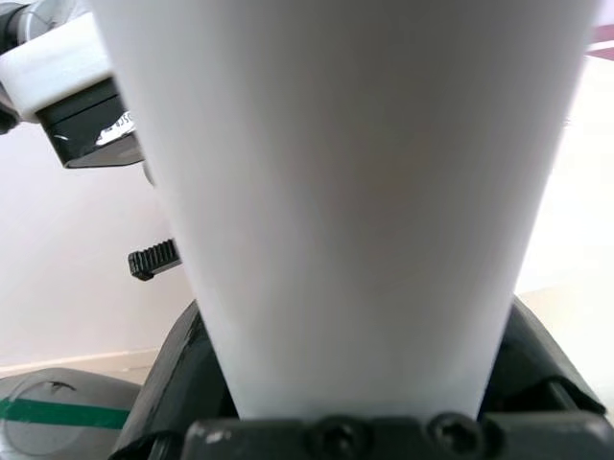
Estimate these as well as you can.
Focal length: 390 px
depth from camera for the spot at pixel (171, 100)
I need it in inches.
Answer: 1.9 inches
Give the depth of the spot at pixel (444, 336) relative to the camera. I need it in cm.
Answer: 6.2 centimeters
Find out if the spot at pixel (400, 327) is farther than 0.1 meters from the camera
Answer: No
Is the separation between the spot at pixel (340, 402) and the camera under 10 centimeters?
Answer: Yes
